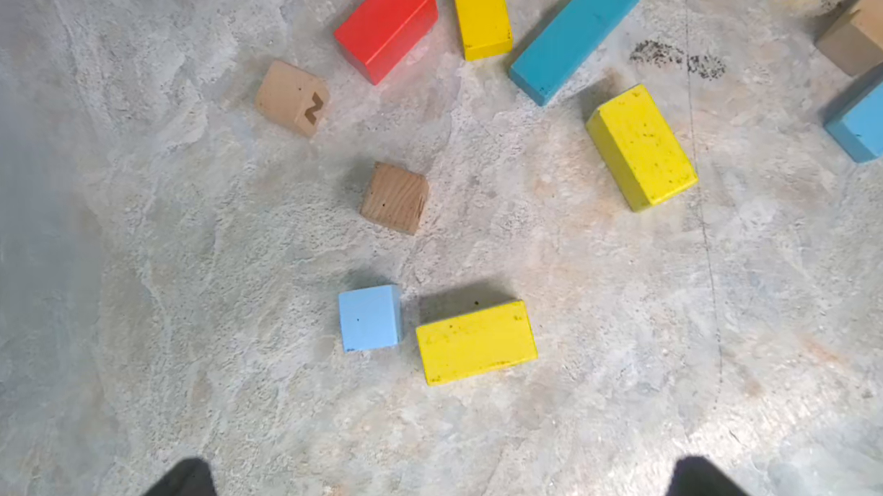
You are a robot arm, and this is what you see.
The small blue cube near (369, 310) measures 3.1 cm across.
